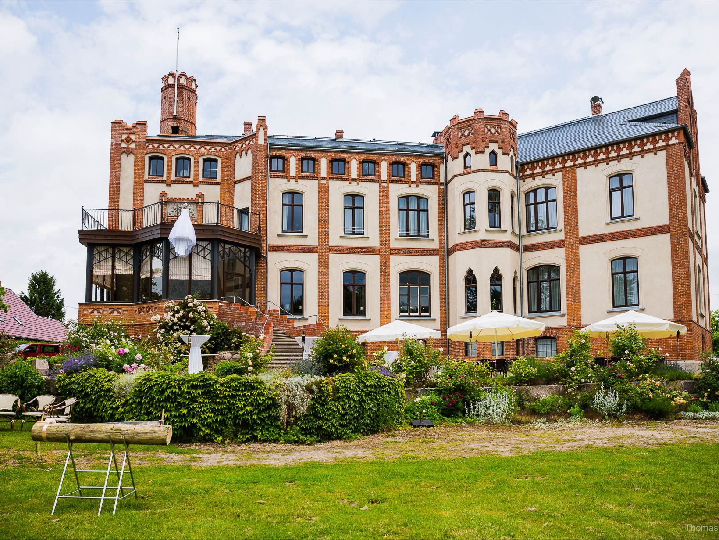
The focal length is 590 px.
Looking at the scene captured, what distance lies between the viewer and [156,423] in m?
6.89

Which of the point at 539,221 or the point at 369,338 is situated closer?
the point at 369,338

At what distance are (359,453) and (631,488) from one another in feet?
13.4

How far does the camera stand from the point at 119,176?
24085mm

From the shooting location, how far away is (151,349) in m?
16.0

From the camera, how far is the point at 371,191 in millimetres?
24593

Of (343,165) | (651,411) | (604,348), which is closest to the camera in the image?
(651,411)

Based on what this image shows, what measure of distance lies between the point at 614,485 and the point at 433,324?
56.9 ft

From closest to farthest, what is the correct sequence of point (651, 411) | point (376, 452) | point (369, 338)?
point (376, 452)
point (651, 411)
point (369, 338)

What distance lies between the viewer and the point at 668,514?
5.53 meters

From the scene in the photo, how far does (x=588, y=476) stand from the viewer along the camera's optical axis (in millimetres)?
7053

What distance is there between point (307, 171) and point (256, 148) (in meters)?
2.25

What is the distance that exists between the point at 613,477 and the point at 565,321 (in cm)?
1574

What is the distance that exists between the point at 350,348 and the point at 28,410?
7.33 meters

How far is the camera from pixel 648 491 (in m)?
6.38

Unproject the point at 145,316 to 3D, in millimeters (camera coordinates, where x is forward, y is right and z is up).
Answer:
(20740, -7490, -1632)

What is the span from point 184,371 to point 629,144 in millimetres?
17135

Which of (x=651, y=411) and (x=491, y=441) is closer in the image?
(x=491, y=441)

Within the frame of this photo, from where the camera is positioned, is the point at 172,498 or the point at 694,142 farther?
the point at 694,142

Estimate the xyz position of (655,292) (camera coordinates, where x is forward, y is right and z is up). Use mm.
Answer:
(20118, 10035, -766)

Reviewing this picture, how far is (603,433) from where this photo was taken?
10.7 meters

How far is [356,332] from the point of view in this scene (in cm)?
2356

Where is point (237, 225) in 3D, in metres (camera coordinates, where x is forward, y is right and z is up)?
(24.22, -4.99, 1.84)
